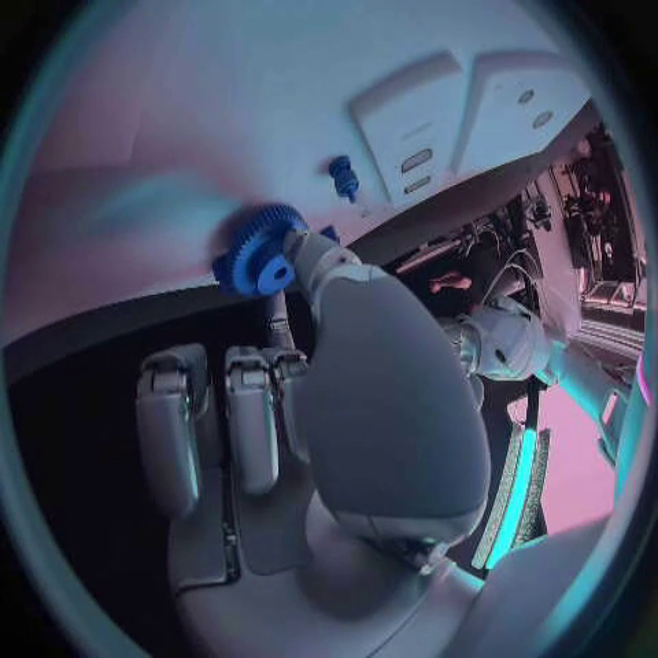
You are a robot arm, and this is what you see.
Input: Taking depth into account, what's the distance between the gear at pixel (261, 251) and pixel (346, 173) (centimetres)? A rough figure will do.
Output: 7
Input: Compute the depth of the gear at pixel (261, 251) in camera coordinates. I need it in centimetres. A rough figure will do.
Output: 12
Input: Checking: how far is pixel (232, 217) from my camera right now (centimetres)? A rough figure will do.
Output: 9
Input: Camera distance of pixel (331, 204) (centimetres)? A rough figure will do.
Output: 13
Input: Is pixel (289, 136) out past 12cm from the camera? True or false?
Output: False
